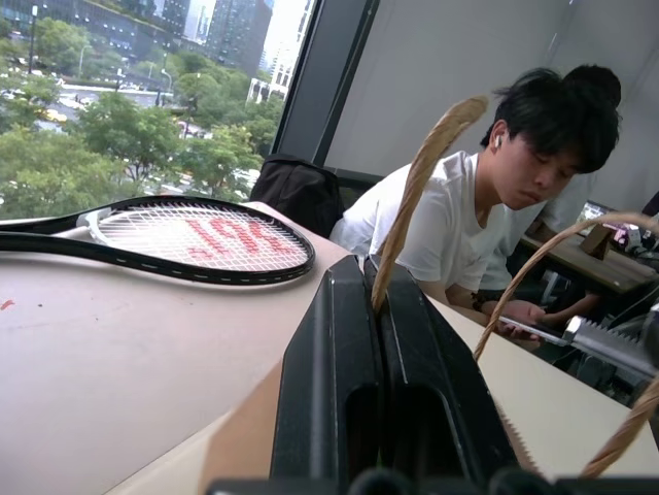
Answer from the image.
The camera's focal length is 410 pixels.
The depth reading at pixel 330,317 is 6.9 centimetres.
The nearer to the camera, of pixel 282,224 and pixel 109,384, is pixel 109,384.
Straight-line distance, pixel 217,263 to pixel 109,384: 20.6 centimetres.
